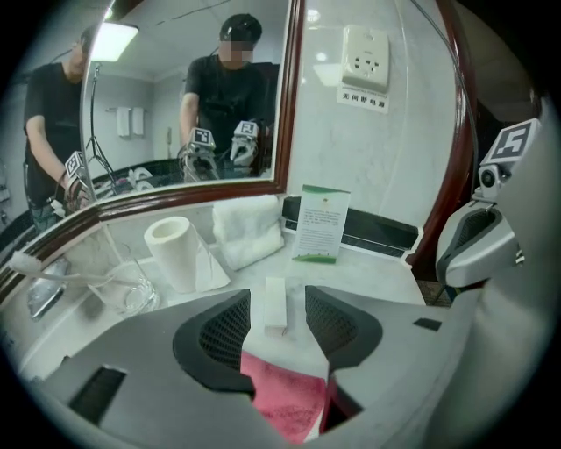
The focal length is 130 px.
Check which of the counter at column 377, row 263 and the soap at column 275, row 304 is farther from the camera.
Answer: The counter
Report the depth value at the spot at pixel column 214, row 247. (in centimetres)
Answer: 26.6 centimetres
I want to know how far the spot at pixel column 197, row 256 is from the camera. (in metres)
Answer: 0.154 metres
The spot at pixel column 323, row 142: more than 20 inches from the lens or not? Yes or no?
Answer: No
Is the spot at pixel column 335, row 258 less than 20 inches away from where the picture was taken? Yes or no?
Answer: Yes
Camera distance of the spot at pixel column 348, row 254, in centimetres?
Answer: 28.8 centimetres
